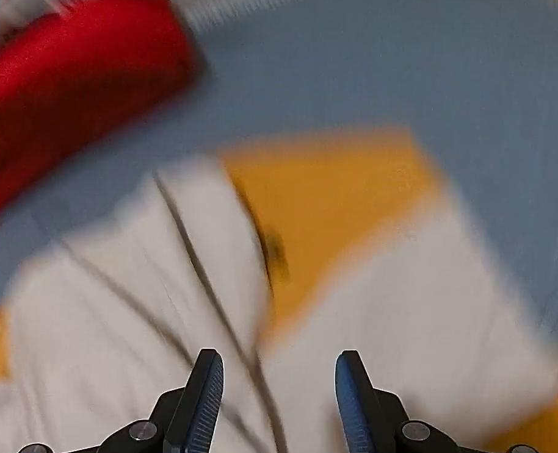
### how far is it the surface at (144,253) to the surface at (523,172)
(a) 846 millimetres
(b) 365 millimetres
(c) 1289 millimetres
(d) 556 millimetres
b

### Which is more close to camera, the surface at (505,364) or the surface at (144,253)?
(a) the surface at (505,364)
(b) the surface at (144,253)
a

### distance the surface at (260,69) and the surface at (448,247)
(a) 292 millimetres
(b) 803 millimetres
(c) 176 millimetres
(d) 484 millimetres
d

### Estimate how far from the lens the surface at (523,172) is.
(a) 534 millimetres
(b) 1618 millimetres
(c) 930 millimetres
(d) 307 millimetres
d

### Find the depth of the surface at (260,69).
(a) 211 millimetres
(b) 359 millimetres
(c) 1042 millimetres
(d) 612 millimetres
d

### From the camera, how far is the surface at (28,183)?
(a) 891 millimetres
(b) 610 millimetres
b

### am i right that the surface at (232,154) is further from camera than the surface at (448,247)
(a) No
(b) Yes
b

